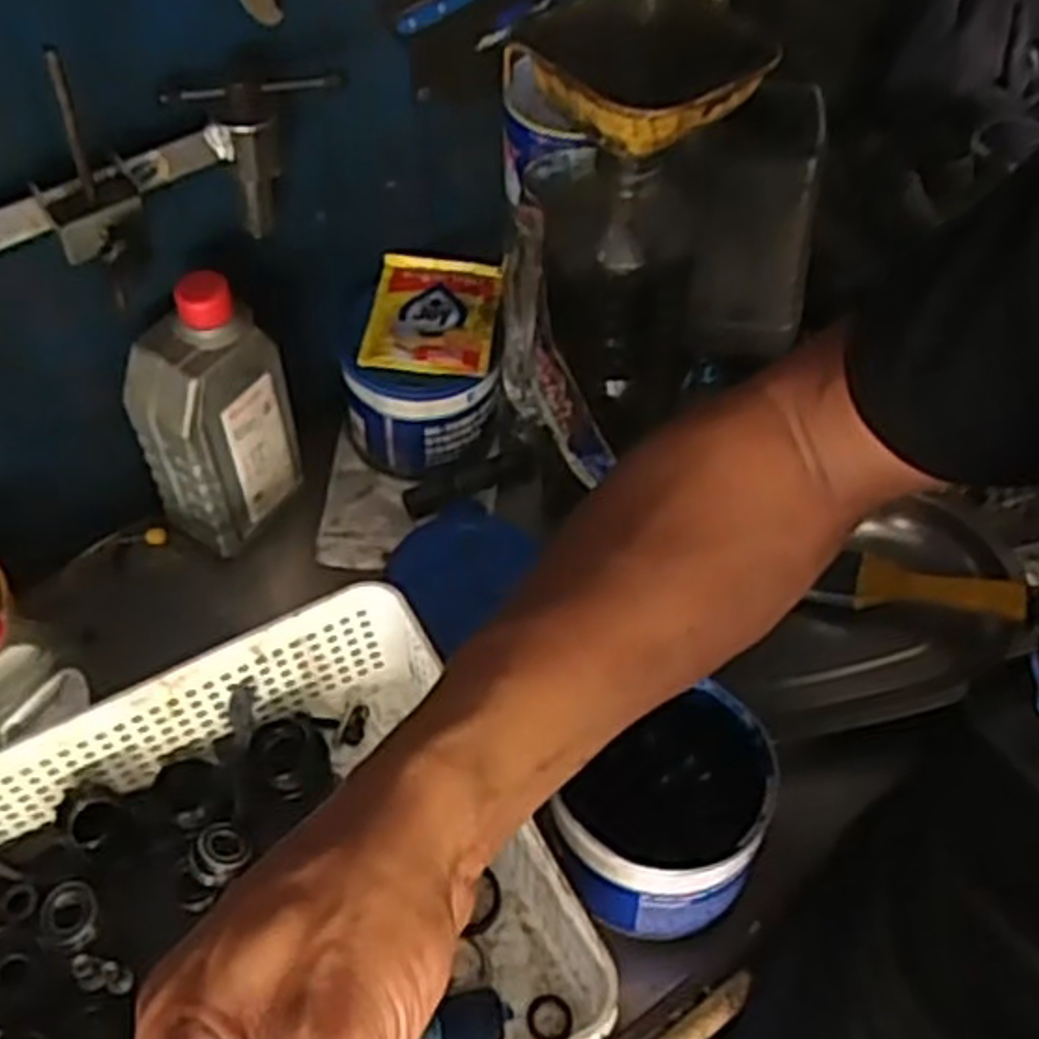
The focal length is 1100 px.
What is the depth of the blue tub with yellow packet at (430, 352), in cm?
72.8
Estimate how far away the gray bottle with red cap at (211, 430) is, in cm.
65.7
